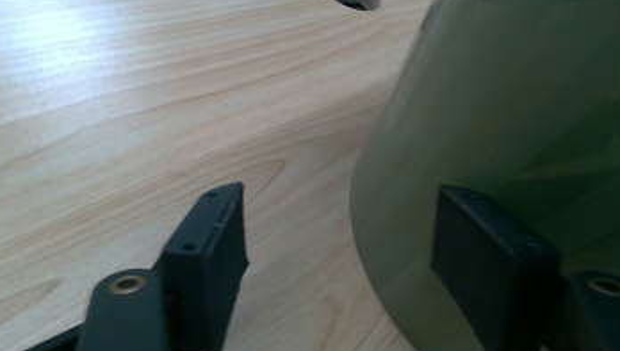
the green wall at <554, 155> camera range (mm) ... 83
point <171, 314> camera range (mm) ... 71
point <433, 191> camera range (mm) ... 101
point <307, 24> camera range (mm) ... 249
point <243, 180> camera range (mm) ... 165
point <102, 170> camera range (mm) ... 148
